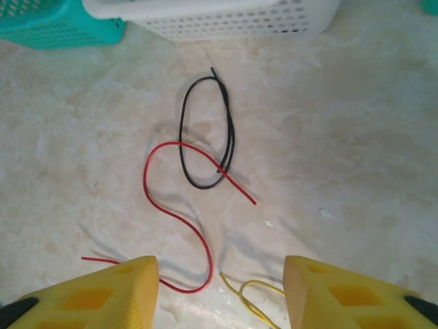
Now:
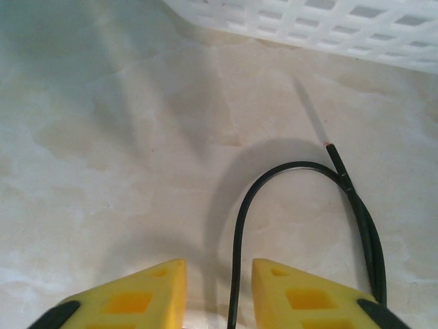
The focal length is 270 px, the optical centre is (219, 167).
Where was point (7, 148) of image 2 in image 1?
[124, 91]
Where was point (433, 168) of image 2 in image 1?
[250, 70]
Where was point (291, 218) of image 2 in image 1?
[203, 95]
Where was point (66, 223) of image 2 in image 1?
[138, 110]
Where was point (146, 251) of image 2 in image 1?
[160, 114]
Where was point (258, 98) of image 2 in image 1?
[194, 60]
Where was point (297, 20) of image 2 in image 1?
[187, 31]
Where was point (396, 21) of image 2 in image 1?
[197, 26]
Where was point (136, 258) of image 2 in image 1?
[157, 116]
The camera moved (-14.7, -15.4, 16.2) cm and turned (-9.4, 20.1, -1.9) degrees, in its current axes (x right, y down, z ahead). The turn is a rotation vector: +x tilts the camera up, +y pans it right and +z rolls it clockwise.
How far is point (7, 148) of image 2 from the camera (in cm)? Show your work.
Match in image 1: (124, 91)
Lens distortion: small
With the camera's turn undone = (124, 91) rotated by (9.4, -20.1, 1.9) degrees = (-12, 9)
Shift in y = 9 − 148 = -139 px
Pixels from centre = 9 − 167 = -158 px
Depth = (focal length × move down − pixels from centre × move ahead) / shift = (270 × (-15.4) − (-158) × 16.2) / (-139) = (-4158 − (-2559.6)) / (-139) = -1598.4 / (-139) = 11.5 cm
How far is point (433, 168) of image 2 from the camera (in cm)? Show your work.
Match in image 1: (250, 70)
Lens distortion: small
With the camera's turn undone = (250, 70) rotated by (9.4, -20.1, 1.9) degrees = (157, 13)
Shift in x = 157 − 433 = -276 px
Pixels from centre = 157 − 219 = -62 px
Depth = (focal length × move right − pixels from centre × move ahead) / shift = (270 × (-14.7) − (-62) × 16.2) / (-276) = (-3969 − (-1004.4)) / (-276) = -2964.6 / (-276) = 10.7 cm
